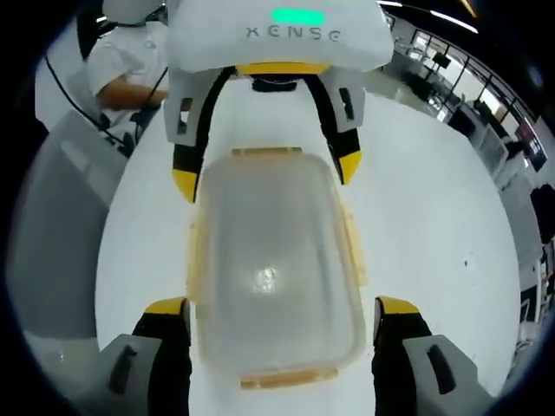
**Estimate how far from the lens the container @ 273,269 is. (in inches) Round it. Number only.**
6

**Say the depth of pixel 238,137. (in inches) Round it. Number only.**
10

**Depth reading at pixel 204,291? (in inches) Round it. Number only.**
6

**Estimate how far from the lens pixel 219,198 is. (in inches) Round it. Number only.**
8

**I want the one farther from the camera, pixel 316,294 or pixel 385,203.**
pixel 385,203

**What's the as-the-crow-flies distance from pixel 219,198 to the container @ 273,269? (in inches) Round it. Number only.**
4

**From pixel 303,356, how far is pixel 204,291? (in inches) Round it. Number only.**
4

